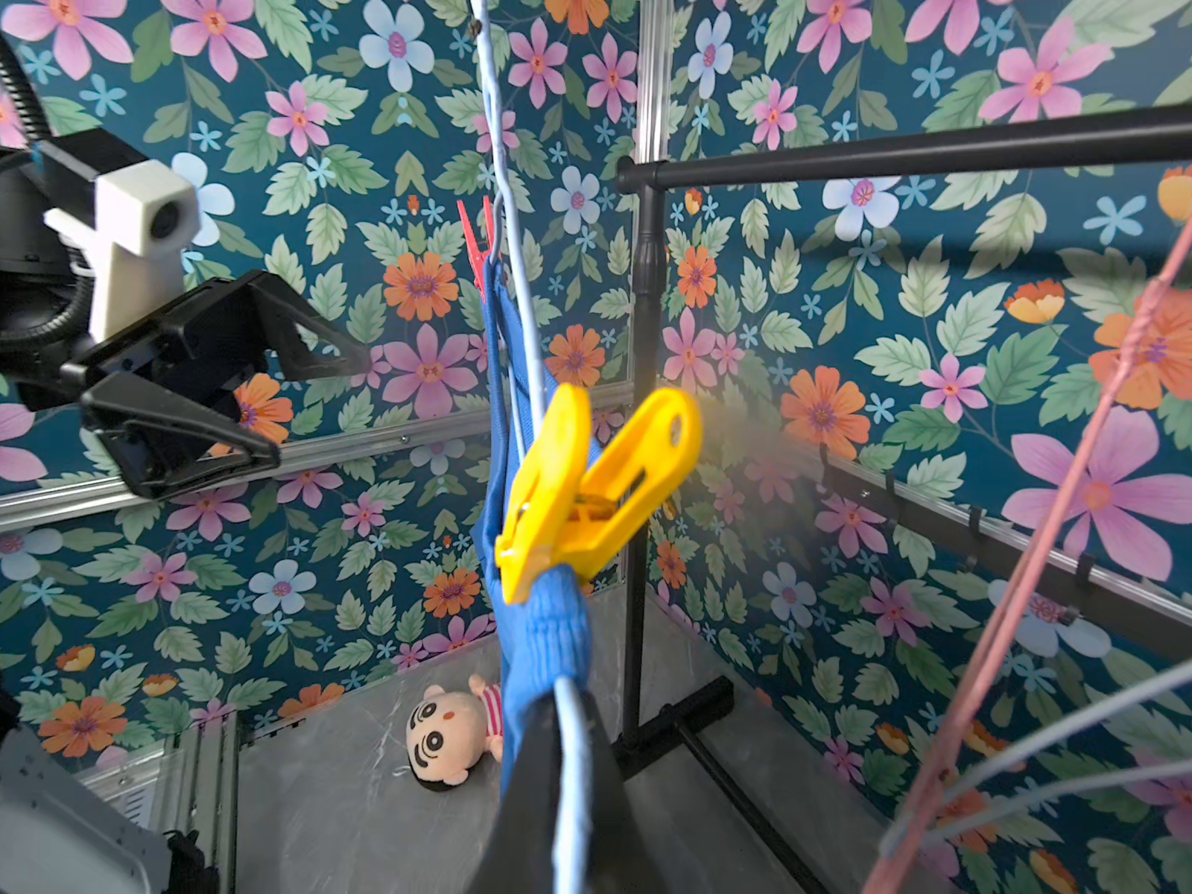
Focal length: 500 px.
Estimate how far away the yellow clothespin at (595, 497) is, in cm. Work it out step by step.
Physical span ≈ 3.0 cm
Endpoints: (522, 461), (644, 522)
Span in pixels = √((644 − 522)² + (522 − 461)²) = 136 px
Depth = focal length × physical span / span in pixels = 500 × 3.0 / 136 = 11.0 cm
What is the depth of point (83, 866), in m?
0.394
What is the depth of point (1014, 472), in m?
0.467
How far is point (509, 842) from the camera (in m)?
0.062
